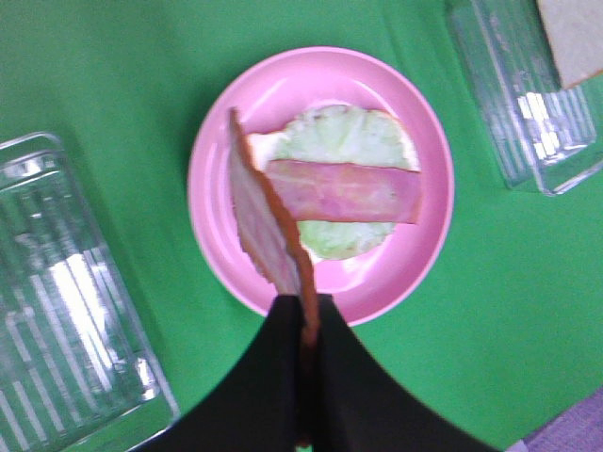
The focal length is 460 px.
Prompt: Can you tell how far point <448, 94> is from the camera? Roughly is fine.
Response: I'd say 41 cm.

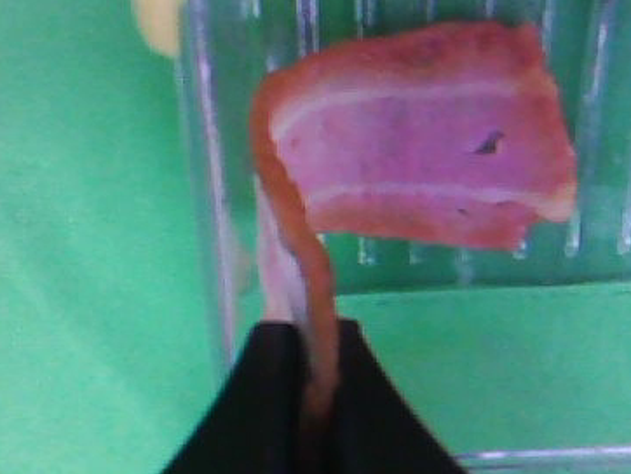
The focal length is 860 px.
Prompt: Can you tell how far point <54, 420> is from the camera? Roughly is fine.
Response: I'd say 21 cm.

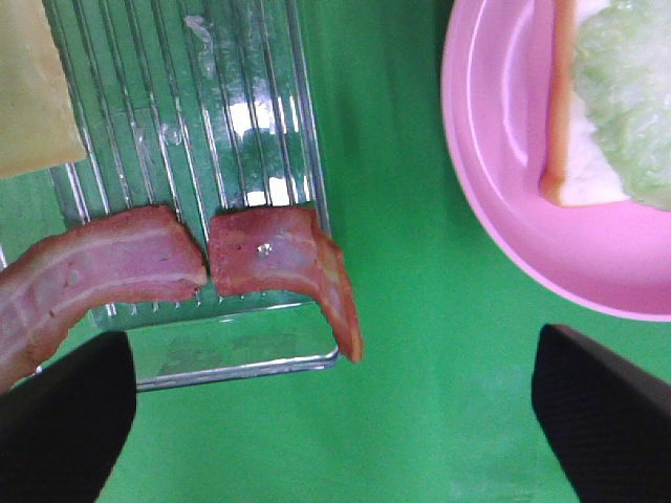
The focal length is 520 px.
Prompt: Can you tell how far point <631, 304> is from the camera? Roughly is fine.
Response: I'd say 23 cm.

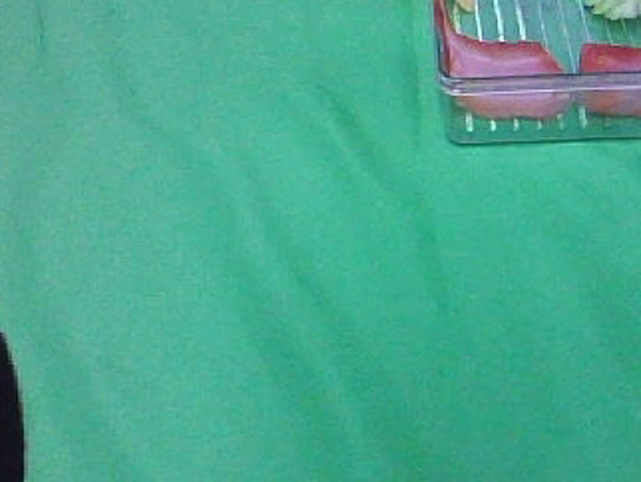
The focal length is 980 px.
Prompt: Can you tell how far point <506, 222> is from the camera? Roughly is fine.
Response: I'd say 43 cm.

